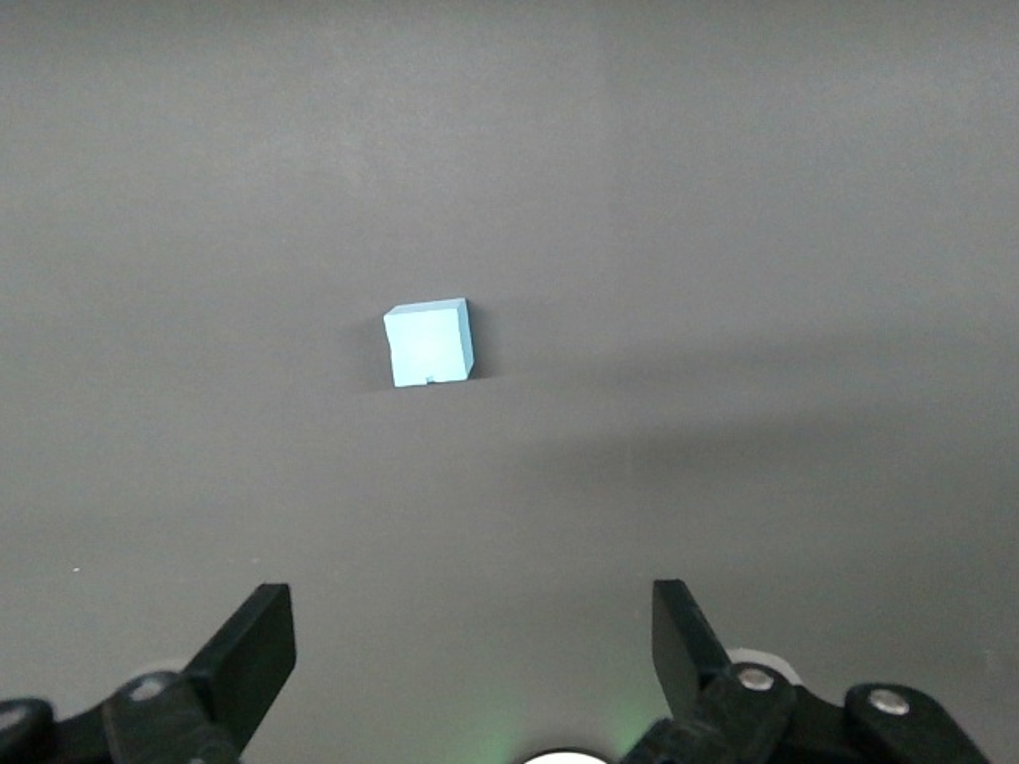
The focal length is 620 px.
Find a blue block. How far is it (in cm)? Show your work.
Location: (430, 333)
Edges: (424, 303), (435, 382)
Size in the image = √((435 − 424)² + (382 − 303)²) = 80 px
Physical size ≈ 6.4 cm
Depth = focal length × physical size ÷ size in the image = 620 × 6.4 ÷ 80 = 49.6 cm
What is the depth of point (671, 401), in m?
0.565
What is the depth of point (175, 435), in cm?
58.5
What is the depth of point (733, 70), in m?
0.493
